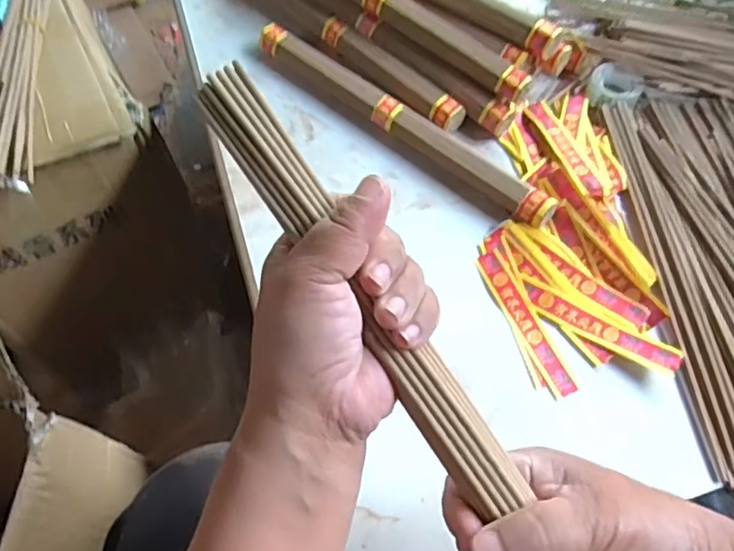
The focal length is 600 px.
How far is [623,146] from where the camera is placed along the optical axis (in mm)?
507

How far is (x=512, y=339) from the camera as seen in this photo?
0.429 m

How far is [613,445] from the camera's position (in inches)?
15.49

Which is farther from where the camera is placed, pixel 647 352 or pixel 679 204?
pixel 679 204

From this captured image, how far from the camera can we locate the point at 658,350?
1.348ft

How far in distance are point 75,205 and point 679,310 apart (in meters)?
0.567

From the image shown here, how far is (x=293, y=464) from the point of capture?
238mm

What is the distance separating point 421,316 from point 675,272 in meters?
0.285

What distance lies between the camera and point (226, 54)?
1.904 ft

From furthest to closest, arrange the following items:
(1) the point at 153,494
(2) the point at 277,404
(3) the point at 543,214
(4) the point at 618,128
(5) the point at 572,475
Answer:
(4) the point at 618,128 → (3) the point at 543,214 → (1) the point at 153,494 → (5) the point at 572,475 → (2) the point at 277,404

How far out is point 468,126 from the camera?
1.737ft

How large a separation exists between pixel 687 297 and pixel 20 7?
713 millimetres

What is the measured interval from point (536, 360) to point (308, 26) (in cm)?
39.2

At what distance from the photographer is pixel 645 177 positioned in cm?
49.0

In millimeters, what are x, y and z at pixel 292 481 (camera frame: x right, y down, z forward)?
(-30, 83, 238)

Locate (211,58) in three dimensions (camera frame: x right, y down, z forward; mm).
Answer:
(-151, -211, 578)

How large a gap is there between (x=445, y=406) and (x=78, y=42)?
0.600m

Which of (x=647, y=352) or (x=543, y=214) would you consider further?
(x=543, y=214)

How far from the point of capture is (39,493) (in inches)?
15.38

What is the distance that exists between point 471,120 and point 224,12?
29.1 cm

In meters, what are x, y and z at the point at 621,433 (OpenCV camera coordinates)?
(0.169, 0.105, 0.397)

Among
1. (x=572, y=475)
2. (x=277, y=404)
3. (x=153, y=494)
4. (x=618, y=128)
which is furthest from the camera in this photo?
(x=618, y=128)
